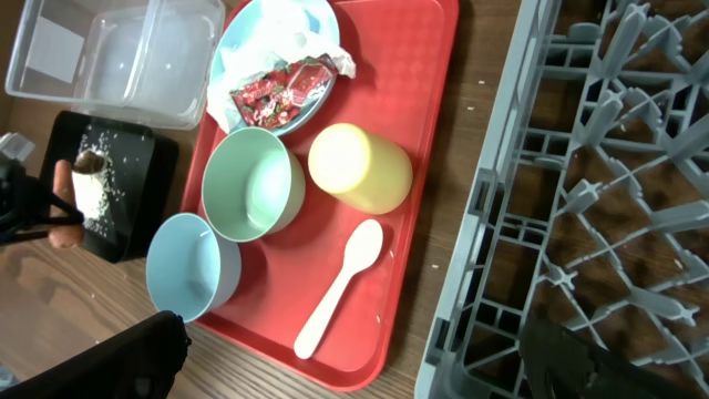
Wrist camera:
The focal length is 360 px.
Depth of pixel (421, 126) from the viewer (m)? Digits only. 0.341
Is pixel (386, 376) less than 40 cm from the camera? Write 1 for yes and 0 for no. 1
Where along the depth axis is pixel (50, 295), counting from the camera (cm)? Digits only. 58.4
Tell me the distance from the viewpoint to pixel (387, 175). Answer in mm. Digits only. 298
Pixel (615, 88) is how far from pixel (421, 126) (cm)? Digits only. 15.2
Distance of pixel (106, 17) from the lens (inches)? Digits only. 23.5
